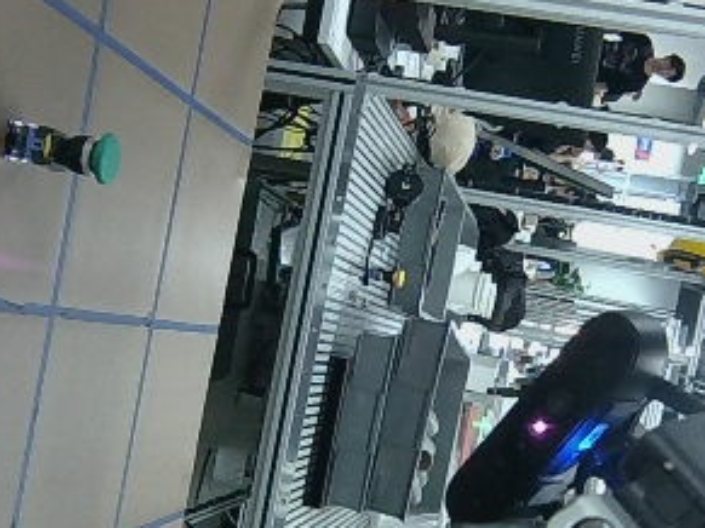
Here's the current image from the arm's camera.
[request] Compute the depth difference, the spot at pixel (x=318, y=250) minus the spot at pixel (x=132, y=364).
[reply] 87.2 cm
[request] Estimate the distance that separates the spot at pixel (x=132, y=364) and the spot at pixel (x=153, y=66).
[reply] 30.4 cm
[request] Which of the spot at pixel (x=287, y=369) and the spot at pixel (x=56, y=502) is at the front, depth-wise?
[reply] the spot at pixel (x=56, y=502)
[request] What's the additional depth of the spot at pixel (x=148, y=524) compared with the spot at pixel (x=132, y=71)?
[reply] 23.8 cm
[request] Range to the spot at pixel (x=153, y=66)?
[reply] 112.4 cm
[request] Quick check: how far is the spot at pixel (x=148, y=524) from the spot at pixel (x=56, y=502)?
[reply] 27.5 cm
